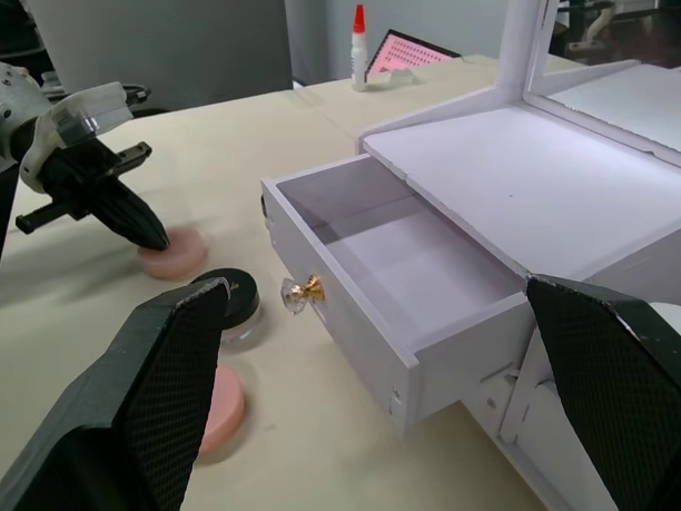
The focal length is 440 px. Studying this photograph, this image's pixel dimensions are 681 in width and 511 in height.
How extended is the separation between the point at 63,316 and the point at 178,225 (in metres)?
0.13

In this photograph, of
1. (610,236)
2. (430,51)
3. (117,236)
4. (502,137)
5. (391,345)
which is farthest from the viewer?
(430,51)

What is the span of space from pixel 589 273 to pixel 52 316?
1.171 feet

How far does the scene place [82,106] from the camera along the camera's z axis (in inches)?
11.62

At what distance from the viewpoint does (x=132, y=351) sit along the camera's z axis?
66mm

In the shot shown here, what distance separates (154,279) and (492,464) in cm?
28.1

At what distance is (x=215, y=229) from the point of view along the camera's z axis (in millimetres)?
413

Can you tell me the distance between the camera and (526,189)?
216 mm

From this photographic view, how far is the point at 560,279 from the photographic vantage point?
9.6 cm

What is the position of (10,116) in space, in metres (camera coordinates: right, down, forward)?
(-0.268, -0.113, 0.350)

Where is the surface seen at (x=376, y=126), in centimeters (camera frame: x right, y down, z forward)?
(2.3, -8.0, 27.2)

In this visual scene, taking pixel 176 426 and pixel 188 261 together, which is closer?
pixel 176 426

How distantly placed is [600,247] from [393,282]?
0.318ft

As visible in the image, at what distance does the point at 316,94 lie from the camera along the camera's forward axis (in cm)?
70.7

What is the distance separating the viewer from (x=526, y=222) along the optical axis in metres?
0.19

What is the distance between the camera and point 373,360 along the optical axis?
0.17 metres

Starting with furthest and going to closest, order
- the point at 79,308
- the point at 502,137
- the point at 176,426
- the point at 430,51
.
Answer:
the point at 430,51 → the point at 79,308 → the point at 502,137 → the point at 176,426

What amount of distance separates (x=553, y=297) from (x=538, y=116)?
0.24 m

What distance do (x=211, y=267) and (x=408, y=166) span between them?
8.02 inches

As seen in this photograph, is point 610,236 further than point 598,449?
Yes

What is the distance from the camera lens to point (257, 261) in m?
0.38

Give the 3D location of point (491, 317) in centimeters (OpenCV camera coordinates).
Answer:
(5.3, 2.2, 15.5)

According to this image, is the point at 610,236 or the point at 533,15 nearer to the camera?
the point at 610,236
